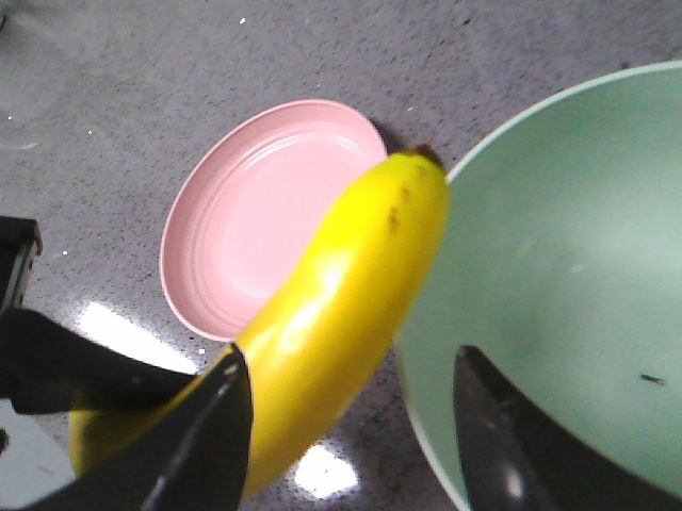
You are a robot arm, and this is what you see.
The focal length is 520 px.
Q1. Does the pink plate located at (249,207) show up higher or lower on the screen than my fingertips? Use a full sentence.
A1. In the image, the pink plate located at (249,207) appears higher than the fingertips.

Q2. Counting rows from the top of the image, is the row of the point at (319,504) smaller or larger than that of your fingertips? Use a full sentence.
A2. The row number is larger for the point at (319,504).

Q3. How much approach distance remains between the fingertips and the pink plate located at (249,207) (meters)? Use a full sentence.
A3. The fingertips would come level with the pink plate located at (249,207) after a forward move of 0.312 m.

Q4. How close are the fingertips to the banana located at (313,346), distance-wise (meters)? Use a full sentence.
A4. From the end effector fingertips to the banana located at (313,346) it is 0.044 m.

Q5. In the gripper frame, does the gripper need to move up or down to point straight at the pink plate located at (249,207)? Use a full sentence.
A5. In the tool frame, the vertical direction toward the pink plate located at (249,207) is down.

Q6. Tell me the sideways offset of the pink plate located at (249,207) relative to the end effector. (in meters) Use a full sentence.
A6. The off-center distance of the pink plate located at (249,207) from the gripper centerline is 0.074 m left.

